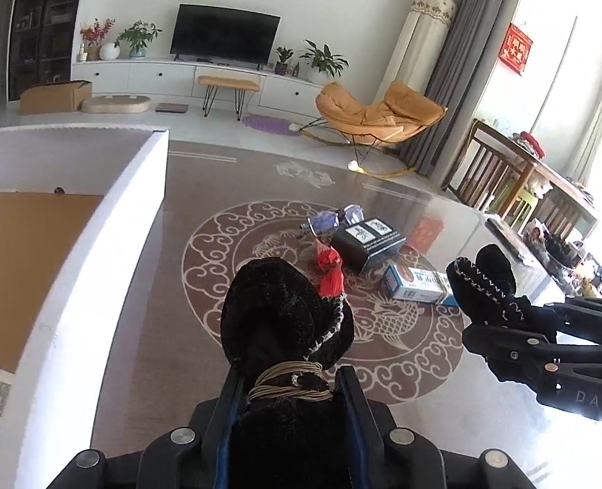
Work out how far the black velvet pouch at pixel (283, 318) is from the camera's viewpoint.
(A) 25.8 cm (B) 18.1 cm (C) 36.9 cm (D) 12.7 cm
(D) 12.7 cm
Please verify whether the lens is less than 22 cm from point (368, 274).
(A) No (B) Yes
(A) No
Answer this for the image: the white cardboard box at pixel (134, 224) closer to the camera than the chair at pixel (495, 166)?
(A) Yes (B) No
(A) Yes
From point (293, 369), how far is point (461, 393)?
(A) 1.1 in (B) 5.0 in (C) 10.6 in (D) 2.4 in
(C) 10.6 in
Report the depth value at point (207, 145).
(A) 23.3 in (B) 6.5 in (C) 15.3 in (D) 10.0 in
(A) 23.3 in
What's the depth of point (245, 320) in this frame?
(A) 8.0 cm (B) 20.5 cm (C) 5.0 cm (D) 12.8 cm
(D) 12.8 cm
